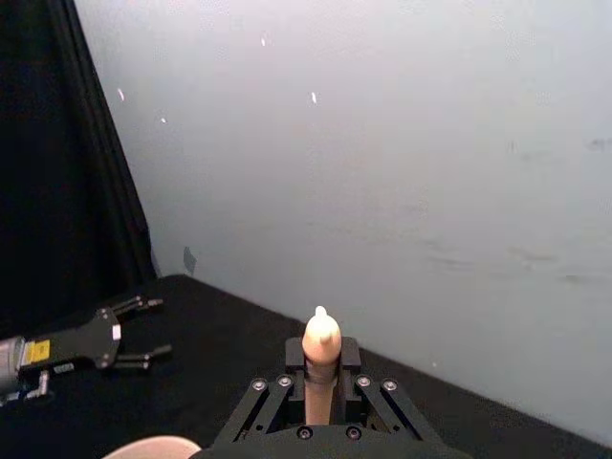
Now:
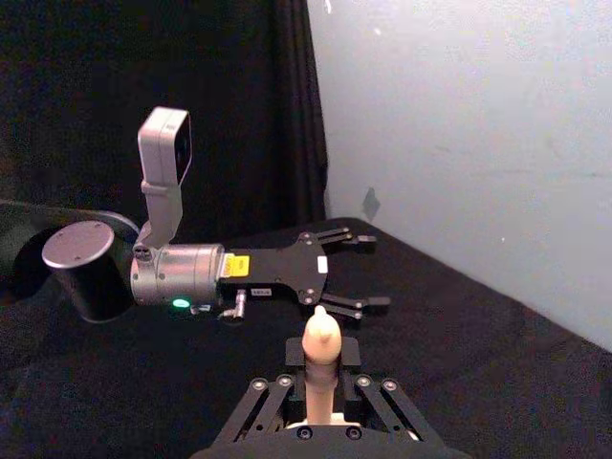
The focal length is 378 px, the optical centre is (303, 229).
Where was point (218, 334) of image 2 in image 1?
[39, 418]
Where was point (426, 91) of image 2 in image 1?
[206, 169]
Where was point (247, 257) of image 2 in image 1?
[47, 342]
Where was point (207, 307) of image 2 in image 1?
[16, 394]
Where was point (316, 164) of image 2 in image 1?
[137, 231]
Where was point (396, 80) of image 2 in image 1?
[185, 159]
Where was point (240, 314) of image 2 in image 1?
[43, 391]
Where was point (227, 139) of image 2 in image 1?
[35, 220]
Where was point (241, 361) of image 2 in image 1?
[63, 435]
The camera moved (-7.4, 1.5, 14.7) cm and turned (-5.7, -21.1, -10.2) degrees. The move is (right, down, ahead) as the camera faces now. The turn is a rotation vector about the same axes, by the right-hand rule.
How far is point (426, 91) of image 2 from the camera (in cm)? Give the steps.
Same point in image 1: (206, 169)
Lens distortion: small
Without the rotation = (206, 169) rotated by (5.7, 21.1, 10.2) degrees = (362, 127)
Shift in x = 362 − 426 = -64 px
Pixels from centre = 362 − 303 = 59 px
Depth = (focal length × move right − pixels from centre × move ahead) / shift = (378 × (-7.4) − 59 × 14.7) / (-64) = (-2797.2 − 867.3) / (-64) = -3664.5 / (-64) = 57.3 cm
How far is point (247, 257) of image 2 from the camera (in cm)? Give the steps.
Same point in image 1: (47, 342)
Lens distortion: small
Without the rotation = (47, 342) rotated by (5.7, 21.1, 10.2) degrees = (208, 260)
Shift in x = 208 − 247 = -39 px
Pixels from centre = 208 − 303 = -95 px
Depth = (focal length × move right − pixels from centre × move ahead) / shift = (378 × (-7.4) − (-95) × 14.7) / (-39) = (-2797.2 − (-1396.5)) / (-39) = -1400.7 / (-39) = 35.9 cm
